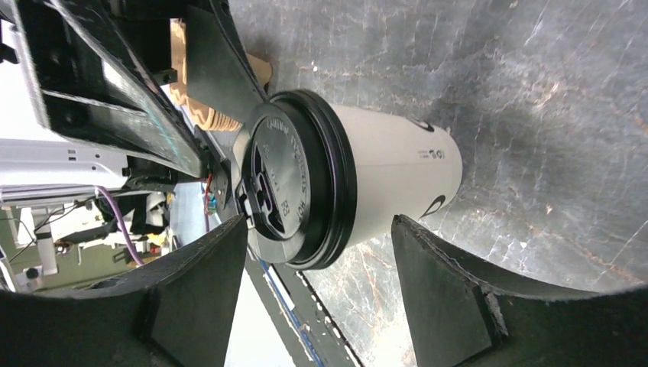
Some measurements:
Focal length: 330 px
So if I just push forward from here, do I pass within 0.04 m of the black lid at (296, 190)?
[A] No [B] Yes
B
